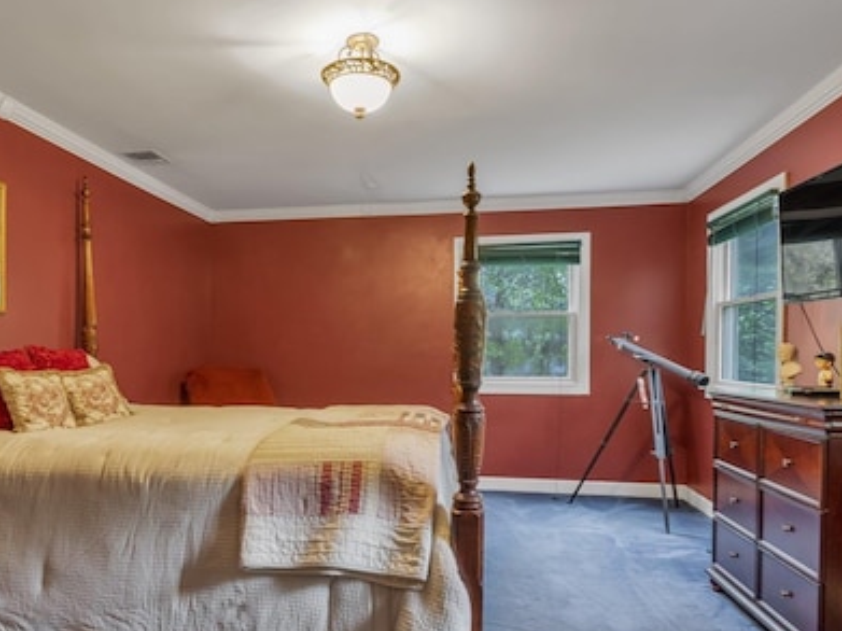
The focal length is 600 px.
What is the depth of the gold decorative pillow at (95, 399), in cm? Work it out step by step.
Edges: (71, 412), (125, 397)
Actual size ≈ 25.8 cm
Size in the image = √((125 - 71)² + (412 - 397)²) = 56 px
Distance from the camera = focal length · actual size / size in the image = 600 · 25.8 / 56 = 276.4 cm
